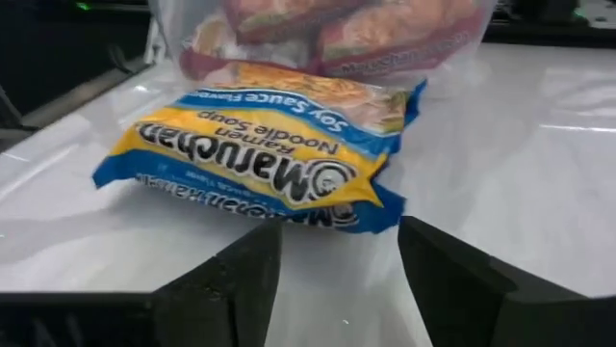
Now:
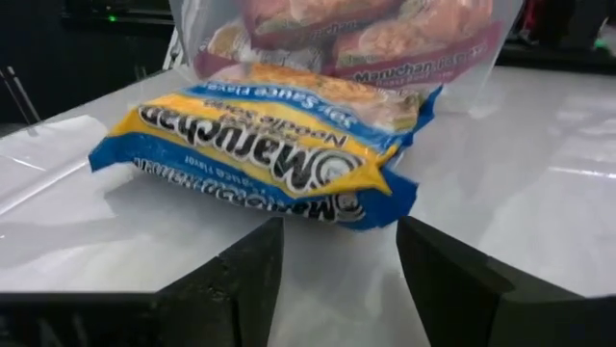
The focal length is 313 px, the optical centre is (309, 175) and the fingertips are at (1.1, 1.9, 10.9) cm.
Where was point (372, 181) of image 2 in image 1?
[365, 195]
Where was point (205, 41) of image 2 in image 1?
[189, 38]
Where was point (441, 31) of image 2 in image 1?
[424, 19]
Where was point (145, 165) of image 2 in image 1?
[148, 180]
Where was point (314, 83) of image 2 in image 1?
[302, 85]
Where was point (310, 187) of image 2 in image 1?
[308, 198]
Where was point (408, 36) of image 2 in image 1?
[392, 25]
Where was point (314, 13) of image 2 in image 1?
[297, 6]
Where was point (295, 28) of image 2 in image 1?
[280, 22]
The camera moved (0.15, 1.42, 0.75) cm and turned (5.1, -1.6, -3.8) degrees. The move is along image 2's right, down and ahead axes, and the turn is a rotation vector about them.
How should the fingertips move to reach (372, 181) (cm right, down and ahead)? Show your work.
Match in image 1: (365, 195)
Lens distortion: small
With the camera's turn undone = (365, 195) rotated by (-5.1, 1.6, 3.8) degrees = (372, 227)
Shift in y = 227 - 181 = 46 px
Pixels from centre = 227 - 175 = 52 px
Depth = (focal length × move down - pixels from centre × move ahead) / shift = (313 × 1.42 - 52 × 0.75) / 46 = (444.46 - 39) / 46 = 405.46 / 46 = 8.8 cm
Right of the camera = (x - centre x) × depth / focal length = (372 - 309) × 8.8 / 313 = 1.8 cm
Down from the camera = (y - centre y) × depth / focal length = (181 - 175) × 8.8 / 313 = 0.2 cm
Offset = (right, down, depth) - fingertips = (1.8, 0.2, 8.8) - (1.1, 1.9, 10.9) = (0.7, -1.7, -2.1) cm
Between the fingers? no
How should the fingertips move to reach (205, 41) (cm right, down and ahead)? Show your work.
Match in image 1: (189, 38)
Lens distortion: small
With the camera's turn undone = (189, 38) rotated by (-5.1, 1.6, 3.8) degrees = (211, 64)
Shift in y = 64 - 41 = 23 px
Pixels from centre = 64 - 175 = -111 px
Depth = (focal length × move down - pixels from centre × move ahead) / shift = (313 × 1.42 - (-111) × 0.75) / 23 = (444.46 - (-83.25)) / 23 = 527.71 / 23 = 22.9 cm
Right of the camera = (x - centre x) × depth / focal length = (205 - 309) × 22.9 / 313 = -7.6 cm
Down from the camera = (y - centre y) × depth / focal length = (41 - 175) × 22.9 / 313 = -9.8 cm
Offset = (right, down, depth) - fingertips = (-7.6, -9.8, 22.9) - (1.1, 1.9, 10.9) = (-8.7, -11.7, 12.0) cm
Between the fingers? no
